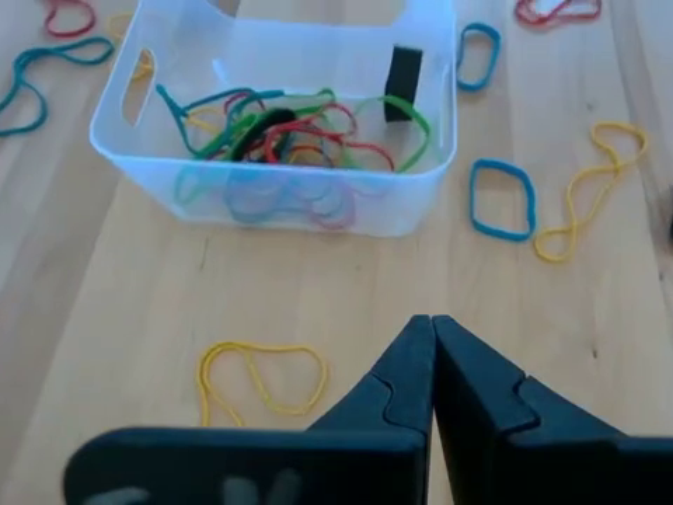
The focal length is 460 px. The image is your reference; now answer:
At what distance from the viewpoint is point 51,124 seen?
0.360 meters

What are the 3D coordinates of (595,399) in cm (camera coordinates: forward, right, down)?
(25.2, 15.2, 8.6)

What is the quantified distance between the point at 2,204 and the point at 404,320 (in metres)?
0.287

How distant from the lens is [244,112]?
35.1 centimetres

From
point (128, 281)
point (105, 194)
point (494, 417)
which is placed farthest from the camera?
point (105, 194)

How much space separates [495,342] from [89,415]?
0.240m

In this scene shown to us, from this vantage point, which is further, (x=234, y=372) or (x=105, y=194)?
(x=105, y=194)

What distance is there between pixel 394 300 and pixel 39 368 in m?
0.215

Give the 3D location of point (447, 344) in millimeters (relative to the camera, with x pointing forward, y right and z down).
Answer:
(87, 22, 18)

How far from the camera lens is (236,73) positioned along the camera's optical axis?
0.363 m

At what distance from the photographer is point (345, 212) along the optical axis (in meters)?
0.278

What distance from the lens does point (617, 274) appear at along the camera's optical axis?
0.283 metres

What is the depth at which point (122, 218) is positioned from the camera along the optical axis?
0.321 meters

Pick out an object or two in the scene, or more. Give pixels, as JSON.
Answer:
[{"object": "yellow band", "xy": [261, 376]}]

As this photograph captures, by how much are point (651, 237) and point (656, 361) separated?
87mm

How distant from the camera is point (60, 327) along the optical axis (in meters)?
0.290

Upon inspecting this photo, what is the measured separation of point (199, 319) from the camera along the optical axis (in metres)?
0.288

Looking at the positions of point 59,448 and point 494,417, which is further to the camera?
point 59,448
